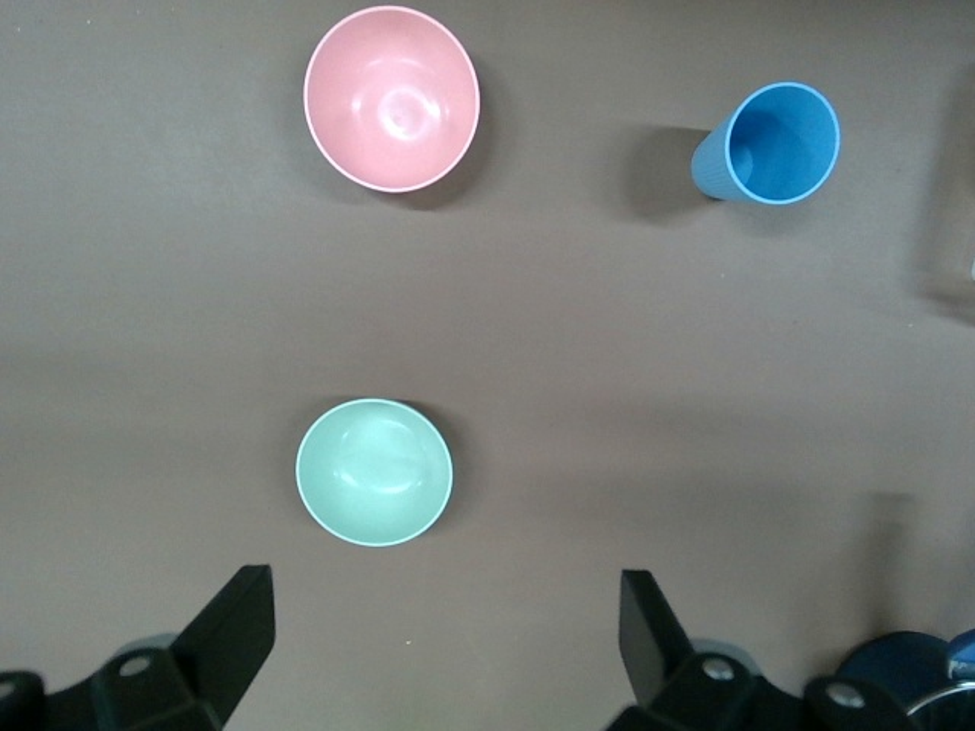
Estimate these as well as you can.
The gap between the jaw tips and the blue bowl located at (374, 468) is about 0.40 m.
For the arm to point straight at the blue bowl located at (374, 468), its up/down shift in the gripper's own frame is 0.08 m down.
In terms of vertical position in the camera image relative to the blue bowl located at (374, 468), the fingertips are further down.
